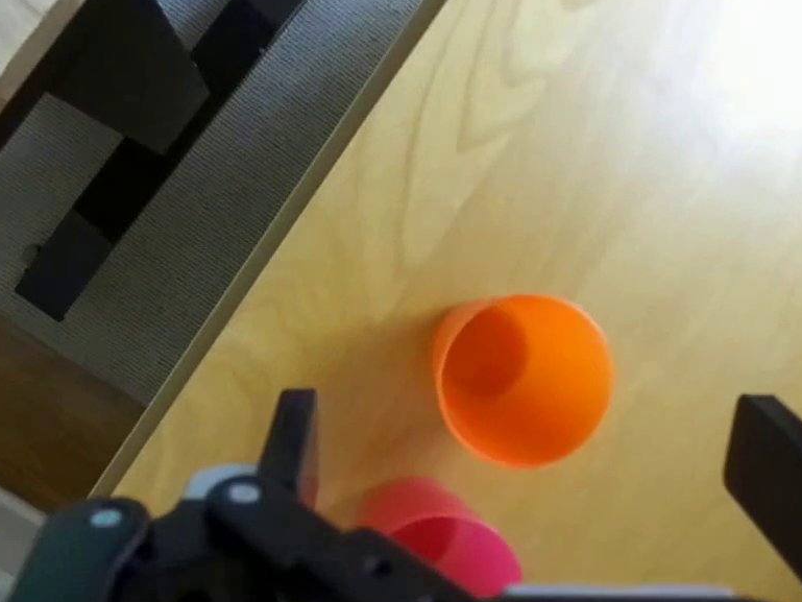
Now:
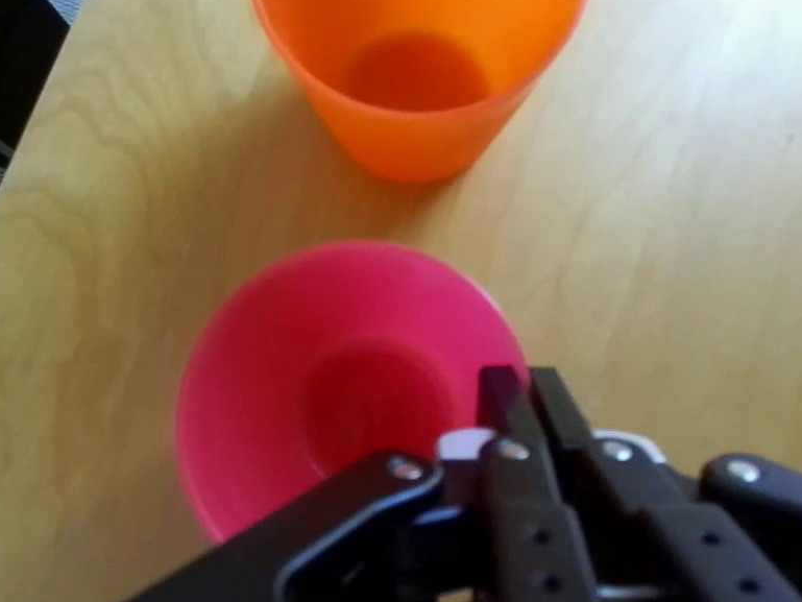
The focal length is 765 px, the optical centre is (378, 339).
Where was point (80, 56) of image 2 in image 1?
[280, 271]
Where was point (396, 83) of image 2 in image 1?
[474, 337]
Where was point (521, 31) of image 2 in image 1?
[559, 361]
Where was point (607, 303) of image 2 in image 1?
[558, 489]
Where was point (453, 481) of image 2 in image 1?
on the gripper
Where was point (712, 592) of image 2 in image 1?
on the gripper
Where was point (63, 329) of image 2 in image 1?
[239, 442]
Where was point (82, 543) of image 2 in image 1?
hidden
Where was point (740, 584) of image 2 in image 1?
on the gripper
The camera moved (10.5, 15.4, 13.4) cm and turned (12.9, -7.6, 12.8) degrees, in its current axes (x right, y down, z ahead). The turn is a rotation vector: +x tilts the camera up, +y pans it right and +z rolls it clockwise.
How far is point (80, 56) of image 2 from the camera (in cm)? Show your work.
Match in image 1: (280, 271)
Lens distortion: small
Without the rotation = (280, 271) rotated by (-12.9, 7.6, -12.8) degrees = (388, 455)
Disparity in y = 455 - 56 = 399 px
Pixels from centre = 455 - 339 = 116 px
Depth = (focal length × move down - pixels from centre × move ahead) / disparity = (765 × 15.4 - 116 × 13.4) / 399 = (11781 - 1554.4) / 399 = 10226.6 / 399 = 25.6 cm
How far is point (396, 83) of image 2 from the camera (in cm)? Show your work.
Match in image 1: (474, 337)
Lens distortion: small
Without the rotation = (474, 337) rotated by (-12.9, 7.6, -12.8) degrees = (599, 479)
Disparity in y = 479 - 83 = 396 px
Pixels from centre = 479 - 339 = 140 px
Depth = (focal length × move down - pixels from centre × move ahead) / disparity = (765 × 15.4 - 140 × 13.4) / 396 = (11781 - 1876) / 396 = 9905 / 396 = 25.0 cm
